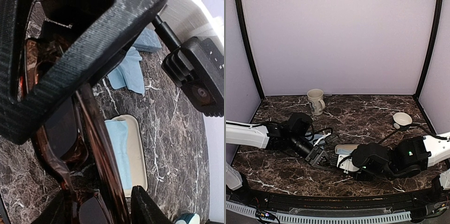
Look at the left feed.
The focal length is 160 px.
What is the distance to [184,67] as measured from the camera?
0.271 feet

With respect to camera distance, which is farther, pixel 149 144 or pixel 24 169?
pixel 149 144

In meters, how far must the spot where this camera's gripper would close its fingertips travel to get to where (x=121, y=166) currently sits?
0.200

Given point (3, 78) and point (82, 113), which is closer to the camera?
point (3, 78)

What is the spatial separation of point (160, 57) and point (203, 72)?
43.4cm

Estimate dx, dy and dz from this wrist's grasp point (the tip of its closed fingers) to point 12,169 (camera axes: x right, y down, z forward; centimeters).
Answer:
(-13.5, 3.1, 9.5)

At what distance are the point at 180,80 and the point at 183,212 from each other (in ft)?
1.698

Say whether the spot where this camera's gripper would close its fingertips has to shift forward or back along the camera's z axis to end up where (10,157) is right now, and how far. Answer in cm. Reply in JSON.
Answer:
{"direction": "forward", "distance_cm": 9.7}

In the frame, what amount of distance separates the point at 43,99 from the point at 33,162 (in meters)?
0.201

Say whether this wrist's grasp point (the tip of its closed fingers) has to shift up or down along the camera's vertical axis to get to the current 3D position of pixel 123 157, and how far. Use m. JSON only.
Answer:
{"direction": "down", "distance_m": 0.033}

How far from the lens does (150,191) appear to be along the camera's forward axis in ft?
1.126

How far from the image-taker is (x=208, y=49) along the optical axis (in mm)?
76

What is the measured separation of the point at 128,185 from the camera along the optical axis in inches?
11.13

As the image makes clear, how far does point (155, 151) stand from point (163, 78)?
21.5 centimetres

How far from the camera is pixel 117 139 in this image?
0.944 ft

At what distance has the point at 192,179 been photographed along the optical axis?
1.568 feet

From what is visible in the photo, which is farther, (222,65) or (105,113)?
(105,113)

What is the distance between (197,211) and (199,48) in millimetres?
665

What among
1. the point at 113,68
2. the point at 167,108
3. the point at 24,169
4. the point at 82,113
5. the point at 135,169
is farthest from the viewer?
the point at 167,108

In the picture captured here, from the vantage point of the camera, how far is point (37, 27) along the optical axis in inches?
9.67

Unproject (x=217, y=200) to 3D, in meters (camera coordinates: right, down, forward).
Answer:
(0.513, 0.417, 0.572)

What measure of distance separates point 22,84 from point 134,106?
1.027ft

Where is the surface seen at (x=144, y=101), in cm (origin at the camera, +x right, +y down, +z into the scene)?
(7.9, -2.6, 38.1)

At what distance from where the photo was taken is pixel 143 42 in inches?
14.67

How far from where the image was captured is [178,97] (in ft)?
1.600

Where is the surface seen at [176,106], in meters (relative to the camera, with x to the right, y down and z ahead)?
(0.201, -0.015, 0.471)

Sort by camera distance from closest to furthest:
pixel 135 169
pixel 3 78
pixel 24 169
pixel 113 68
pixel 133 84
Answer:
pixel 3 78, pixel 113 68, pixel 24 169, pixel 135 169, pixel 133 84
